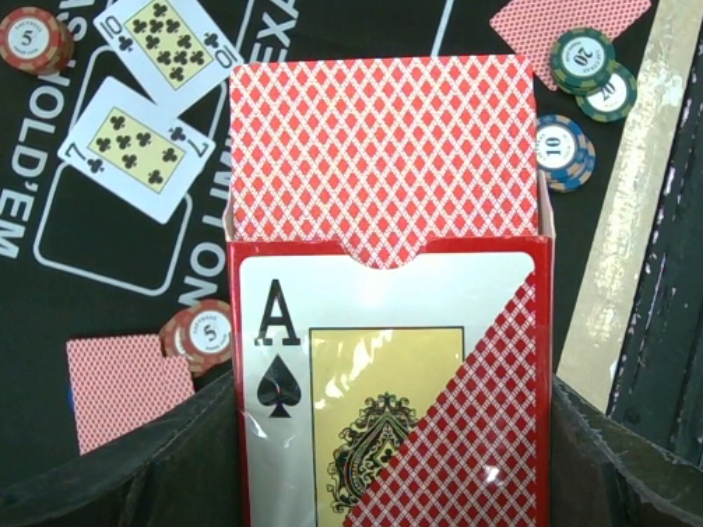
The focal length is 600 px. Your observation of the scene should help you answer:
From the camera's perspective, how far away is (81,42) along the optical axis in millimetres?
425

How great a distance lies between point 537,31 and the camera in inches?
14.96

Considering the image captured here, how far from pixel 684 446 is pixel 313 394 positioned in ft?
1.052

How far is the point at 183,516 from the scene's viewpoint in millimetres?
95

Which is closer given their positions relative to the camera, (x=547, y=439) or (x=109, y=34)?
(x=547, y=439)

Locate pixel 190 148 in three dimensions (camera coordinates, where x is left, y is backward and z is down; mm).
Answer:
(103, -408, -74)

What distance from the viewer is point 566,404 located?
0.364 ft

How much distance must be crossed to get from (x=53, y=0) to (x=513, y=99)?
41.0 centimetres

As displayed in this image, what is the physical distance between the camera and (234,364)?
4.86 inches

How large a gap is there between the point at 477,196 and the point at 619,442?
0.054 meters

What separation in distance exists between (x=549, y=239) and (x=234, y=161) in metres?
0.066

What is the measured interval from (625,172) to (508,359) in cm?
30.0

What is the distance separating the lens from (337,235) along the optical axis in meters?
0.122

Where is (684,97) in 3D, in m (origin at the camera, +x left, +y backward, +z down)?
(-0.213, -0.364, -0.107)

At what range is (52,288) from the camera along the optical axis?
1.363 ft

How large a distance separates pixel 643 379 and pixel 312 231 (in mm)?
308

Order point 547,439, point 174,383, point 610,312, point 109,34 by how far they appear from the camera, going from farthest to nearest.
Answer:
1. point 109,34
2. point 174,383
3. point 610,312
4. point 547,439

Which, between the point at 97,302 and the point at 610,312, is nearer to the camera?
the point at 610,312

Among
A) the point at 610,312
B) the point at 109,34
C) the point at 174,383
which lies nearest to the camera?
the point at 610,312

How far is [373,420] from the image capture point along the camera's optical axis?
11.8 cm

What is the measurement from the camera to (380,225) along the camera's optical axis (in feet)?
0.396

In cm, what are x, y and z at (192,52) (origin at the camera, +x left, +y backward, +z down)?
(10.3, -41.3, -13.8)

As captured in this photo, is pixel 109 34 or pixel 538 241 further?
pixel 109 34
